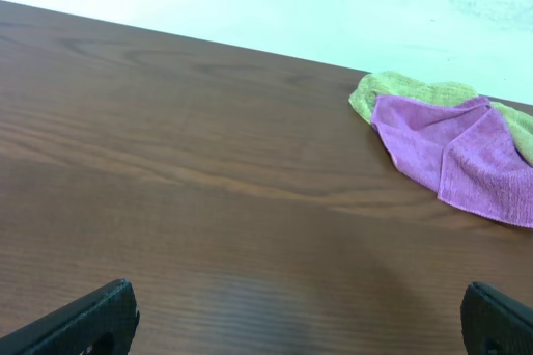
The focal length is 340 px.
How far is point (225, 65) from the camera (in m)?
0.515
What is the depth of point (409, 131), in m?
0.427
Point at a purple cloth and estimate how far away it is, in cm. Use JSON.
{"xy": [448, 143], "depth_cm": 39.0}
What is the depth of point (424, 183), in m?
0.383
